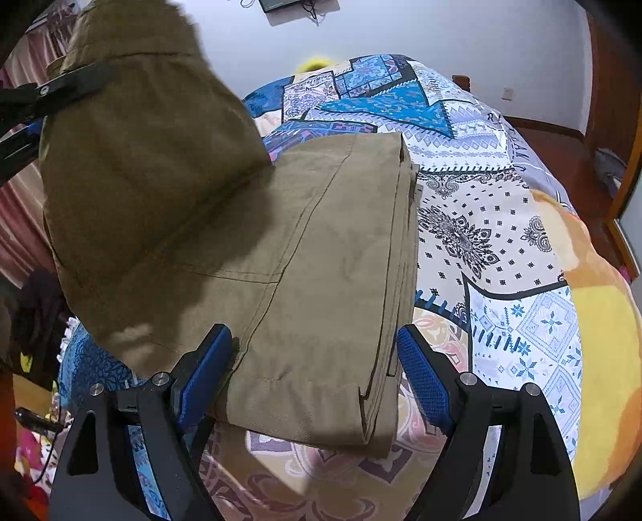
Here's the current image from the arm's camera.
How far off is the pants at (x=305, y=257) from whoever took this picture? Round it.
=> Looking through the camera, the pants at (x=305, y=257) is about 14 cm away.
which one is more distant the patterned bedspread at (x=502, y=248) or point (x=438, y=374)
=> Seen from the camera, of the patterned bedspread at (x=502, y=248) and point (x=438, y=374) the further one is the patterned bedspread at (x=502, y=248).
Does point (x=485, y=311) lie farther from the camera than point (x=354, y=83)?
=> No
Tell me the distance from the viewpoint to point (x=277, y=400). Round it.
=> Point (x=277, y=400) lies at roughly 9 cm from the camera.
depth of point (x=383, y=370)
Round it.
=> Looking through the camera, point (x=383, y=370) is about 10 cm away.
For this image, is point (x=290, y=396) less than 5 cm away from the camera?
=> No
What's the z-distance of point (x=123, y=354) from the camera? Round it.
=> The camera sees point (x=123, y=354) at a depth of 11 cm.
